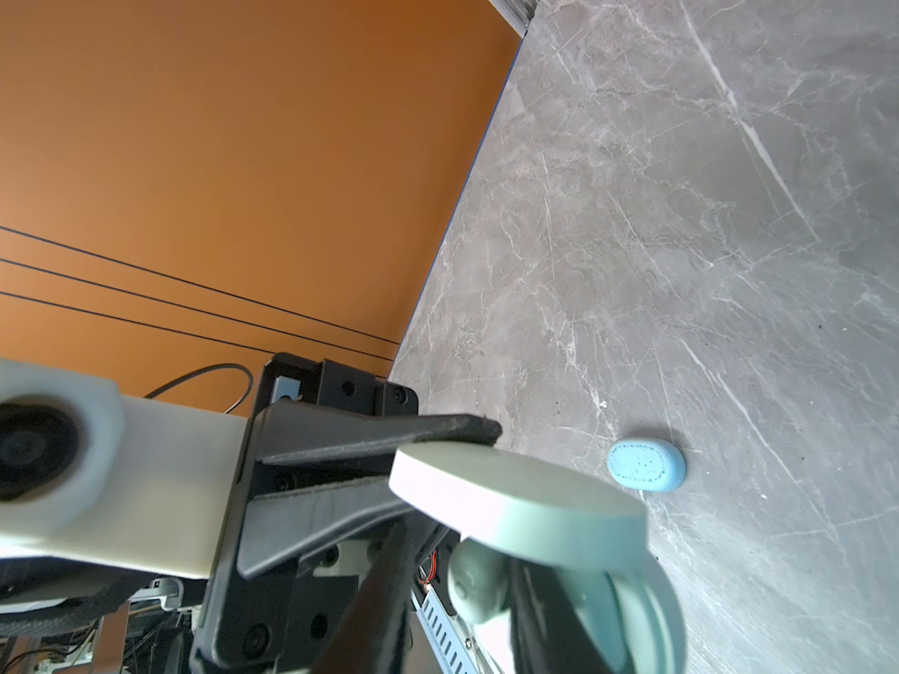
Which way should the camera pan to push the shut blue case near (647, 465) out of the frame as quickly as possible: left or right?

left

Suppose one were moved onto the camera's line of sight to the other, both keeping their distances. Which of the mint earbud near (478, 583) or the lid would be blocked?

the mint earbud

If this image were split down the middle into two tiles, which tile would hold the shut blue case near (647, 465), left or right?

right

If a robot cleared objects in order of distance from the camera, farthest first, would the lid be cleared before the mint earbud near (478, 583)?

no

